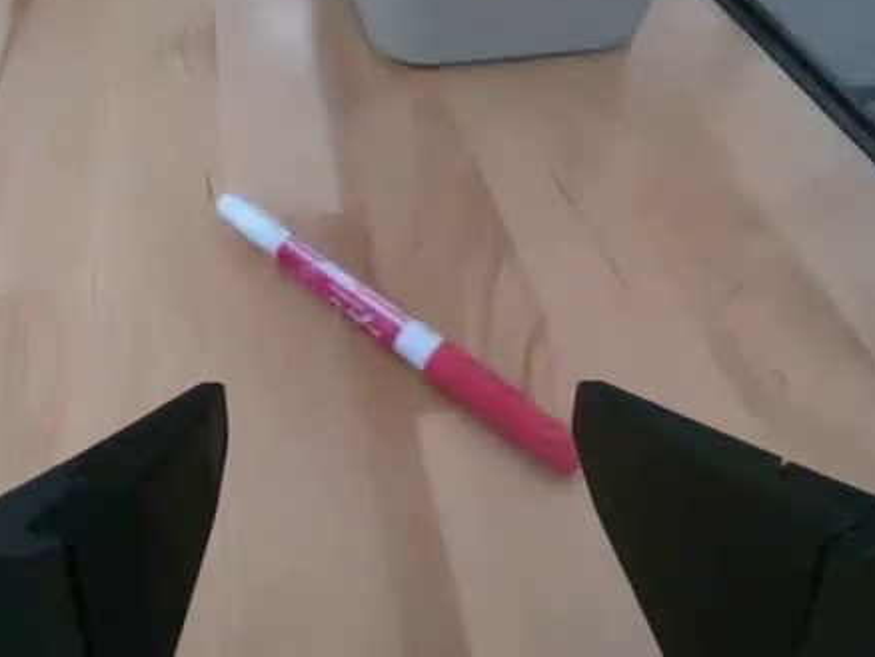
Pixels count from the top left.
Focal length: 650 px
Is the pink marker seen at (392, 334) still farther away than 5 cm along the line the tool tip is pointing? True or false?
true
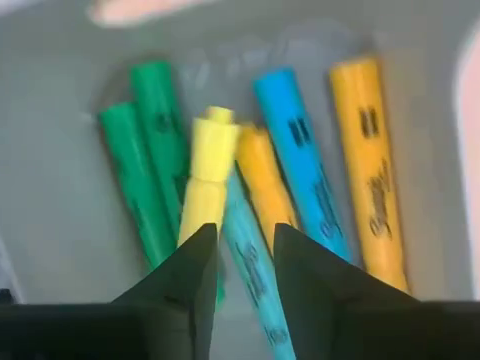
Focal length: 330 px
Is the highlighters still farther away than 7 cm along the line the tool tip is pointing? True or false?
false
